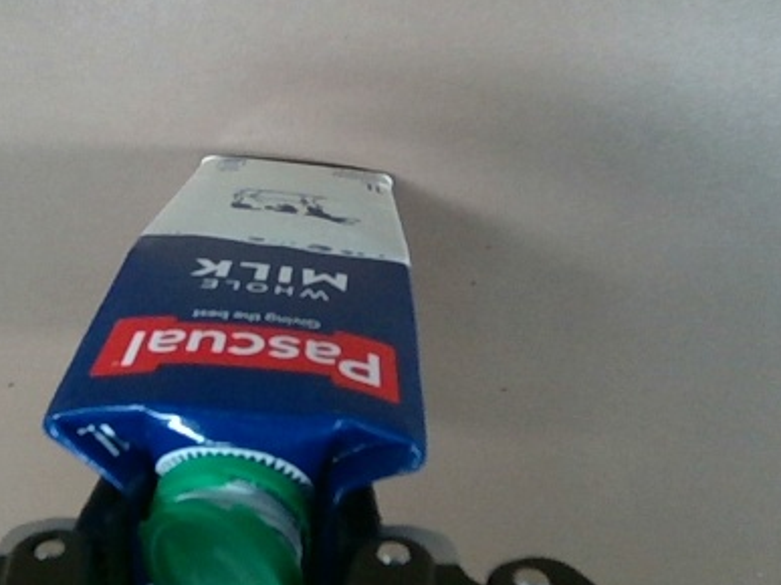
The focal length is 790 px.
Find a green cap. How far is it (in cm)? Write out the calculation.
Location: (222, 567)
Endpoints: (153, 582), (300, 565)
Apparent size = sqrt((300 - 153)**2 + (582 - 565)**2) = 148 px
Real size ~ 2.6 cm
Depth = focal length * real size / apparent size = 790 * 2.6 / 148 = 13.9 cm
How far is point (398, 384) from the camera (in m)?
0.149
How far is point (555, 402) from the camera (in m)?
0.344
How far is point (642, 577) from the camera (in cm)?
36.5
